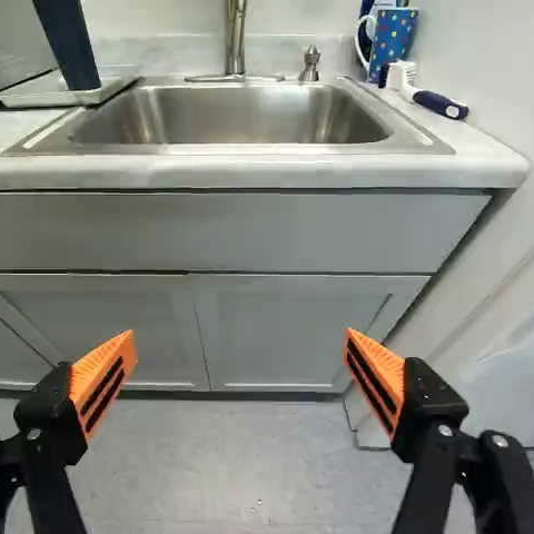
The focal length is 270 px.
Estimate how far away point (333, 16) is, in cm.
68.9
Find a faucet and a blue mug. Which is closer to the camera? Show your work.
Faucet: pixel (235, 71), depth ≈ 74.9 cm
Blue mug: pixel (396, 22), depth ≈ 56.7 cm
Depths: 56.7 < 74.9
Answer: blue mug
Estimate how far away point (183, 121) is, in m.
0.727
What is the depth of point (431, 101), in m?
0.486
